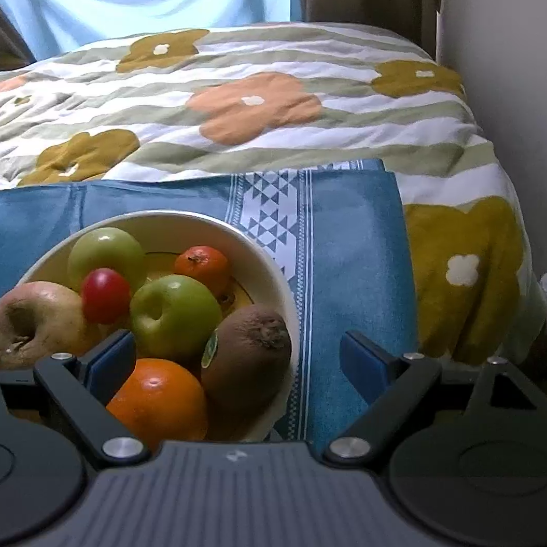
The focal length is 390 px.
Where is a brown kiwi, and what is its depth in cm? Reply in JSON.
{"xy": [245, 361], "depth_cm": 16.9}
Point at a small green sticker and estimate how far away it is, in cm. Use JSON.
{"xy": [210, 347], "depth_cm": 18.6}
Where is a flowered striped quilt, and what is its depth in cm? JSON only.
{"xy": [199, 101], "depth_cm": 81.2}
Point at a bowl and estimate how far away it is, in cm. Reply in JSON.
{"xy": [167, 233], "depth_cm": 27.9}
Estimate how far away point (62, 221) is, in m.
0.34
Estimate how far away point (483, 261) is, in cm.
44.5
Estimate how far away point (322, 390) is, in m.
0.21
